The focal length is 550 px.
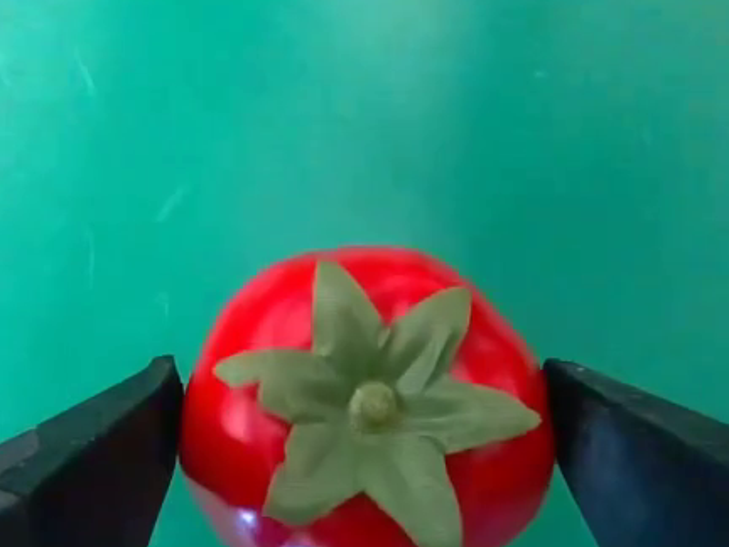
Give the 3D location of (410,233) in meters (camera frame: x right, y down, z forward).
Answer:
(0.012, -0.010, 0.143)

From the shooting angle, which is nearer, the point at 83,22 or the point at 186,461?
the point at 186,461

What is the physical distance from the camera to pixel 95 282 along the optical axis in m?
0.140

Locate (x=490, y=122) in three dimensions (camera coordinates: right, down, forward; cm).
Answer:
(3.3, -4.1, 15.1)

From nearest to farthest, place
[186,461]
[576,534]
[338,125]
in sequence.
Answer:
[186,461] < [576,534] < [338,125]

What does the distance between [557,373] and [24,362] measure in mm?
128

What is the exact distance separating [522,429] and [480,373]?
0.035ft

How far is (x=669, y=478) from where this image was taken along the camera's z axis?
0.249 feet

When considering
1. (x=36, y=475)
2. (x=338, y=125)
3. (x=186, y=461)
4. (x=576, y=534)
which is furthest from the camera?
(x=338, y=125)

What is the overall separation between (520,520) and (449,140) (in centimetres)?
9.7

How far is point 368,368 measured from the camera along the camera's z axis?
0.082 m

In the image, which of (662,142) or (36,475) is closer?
(36,475)

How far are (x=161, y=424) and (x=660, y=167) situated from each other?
0.136 meters

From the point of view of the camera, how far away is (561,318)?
0.455ft

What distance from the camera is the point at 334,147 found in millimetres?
149

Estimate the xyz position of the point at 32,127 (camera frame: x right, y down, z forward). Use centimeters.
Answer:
(-9.6, -4.2, 15.0)

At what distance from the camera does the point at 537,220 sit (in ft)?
0.475

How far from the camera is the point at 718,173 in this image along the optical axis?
148 millimetres

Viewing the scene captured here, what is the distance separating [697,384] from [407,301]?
8.8cm

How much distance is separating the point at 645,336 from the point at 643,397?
5.4cm

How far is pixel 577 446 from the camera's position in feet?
0.315

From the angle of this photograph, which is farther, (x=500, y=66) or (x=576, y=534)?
(x=500, y=66)

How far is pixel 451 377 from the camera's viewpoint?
0.084 metres
